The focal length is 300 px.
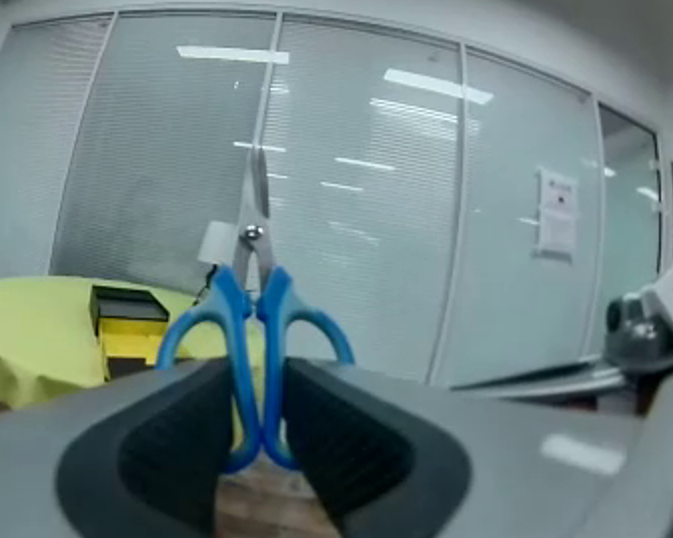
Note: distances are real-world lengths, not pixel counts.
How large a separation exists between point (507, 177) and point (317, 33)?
1359mm

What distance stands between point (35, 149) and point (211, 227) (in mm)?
1387

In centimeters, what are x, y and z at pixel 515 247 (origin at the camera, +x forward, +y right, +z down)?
(170.0, 102.1, -9.3)

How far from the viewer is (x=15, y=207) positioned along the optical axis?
3.734ft

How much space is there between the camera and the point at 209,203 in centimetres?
138.0

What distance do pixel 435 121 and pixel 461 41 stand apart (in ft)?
1.996

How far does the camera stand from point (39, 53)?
3.408 feet

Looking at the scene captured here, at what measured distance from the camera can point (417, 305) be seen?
1.608 m

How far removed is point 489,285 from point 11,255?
9.235 feet

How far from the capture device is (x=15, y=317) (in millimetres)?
507

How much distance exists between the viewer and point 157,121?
4.210 ft

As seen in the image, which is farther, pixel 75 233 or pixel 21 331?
pixel 75 233

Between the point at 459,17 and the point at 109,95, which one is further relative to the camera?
the point at 459,17

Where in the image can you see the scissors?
(255, 331)

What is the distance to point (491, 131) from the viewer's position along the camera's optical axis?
162.7 cm

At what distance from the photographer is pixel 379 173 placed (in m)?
1.521

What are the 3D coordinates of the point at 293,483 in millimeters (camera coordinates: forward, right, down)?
(1293, -143, 993)
